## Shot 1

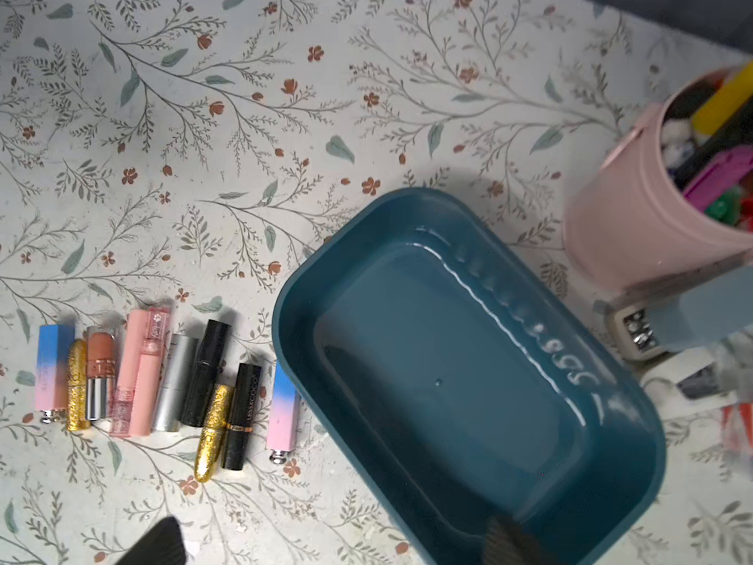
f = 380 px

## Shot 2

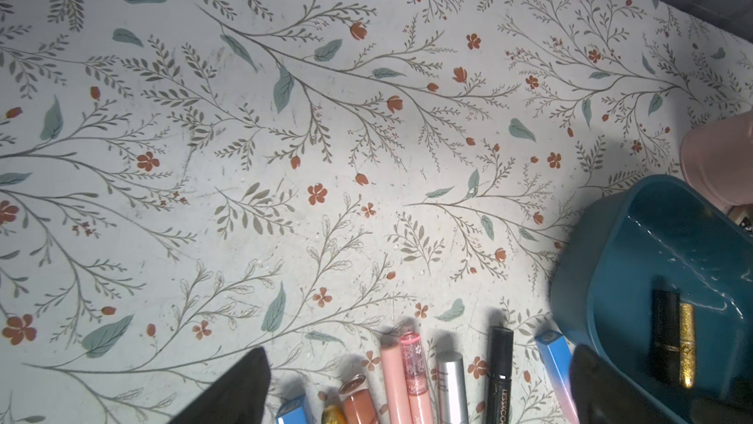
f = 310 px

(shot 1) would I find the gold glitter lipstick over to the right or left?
left
